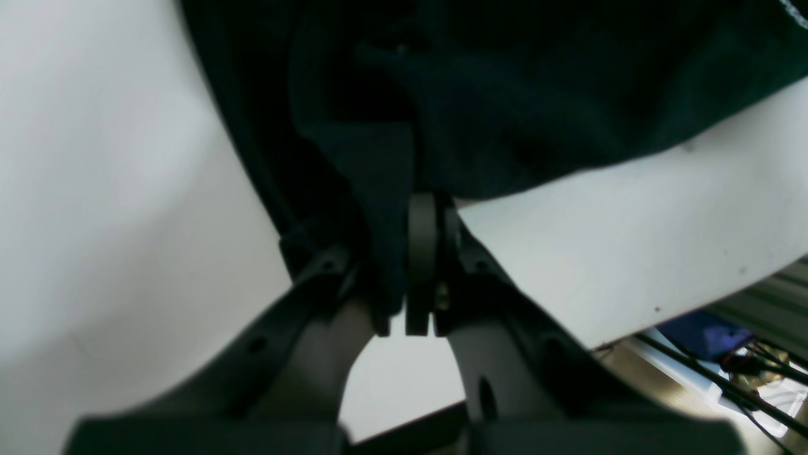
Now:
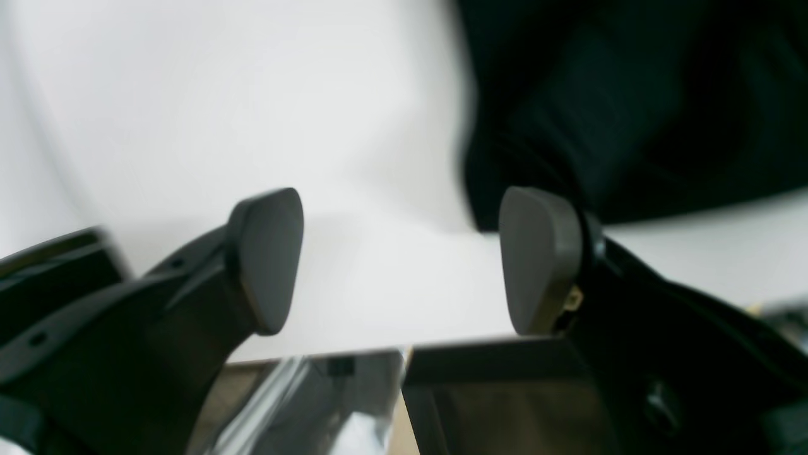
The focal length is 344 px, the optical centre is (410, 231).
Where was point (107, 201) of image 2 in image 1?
out of view
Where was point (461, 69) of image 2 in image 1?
[217, 168]
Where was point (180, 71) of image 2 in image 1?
out of view
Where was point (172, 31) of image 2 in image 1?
out of view
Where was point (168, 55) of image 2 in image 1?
out of view
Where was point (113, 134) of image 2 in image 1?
out of view
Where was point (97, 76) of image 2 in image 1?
out of view
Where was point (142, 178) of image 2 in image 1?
out of view
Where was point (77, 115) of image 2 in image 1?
out of view
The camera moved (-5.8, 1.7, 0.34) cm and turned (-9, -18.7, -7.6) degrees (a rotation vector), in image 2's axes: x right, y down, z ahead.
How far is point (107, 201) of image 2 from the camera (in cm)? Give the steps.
Match in image 1: out of view, so can't triangulate
Depth ≈ 28.2 cm
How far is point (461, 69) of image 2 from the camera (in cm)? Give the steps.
Match in image 1: (217, 168)
Lens distortion: small
Without the rotation = (217, 168) rotated by (9, 18.7, 7.6) degrees = (353, 104)
Parallax in x = 353 - 461 = -108 px
Pixels from centre = 353 - 410 = -57 px
Depth = (focal length · move right - pixels from centre · move ahead) / parallax = (344 · (-5.8) - (-57) · 0.34) / (-108) = (-1995.2 - (-19.38)) / (-108) = -1975.82 / (-108) = 18.3 cm
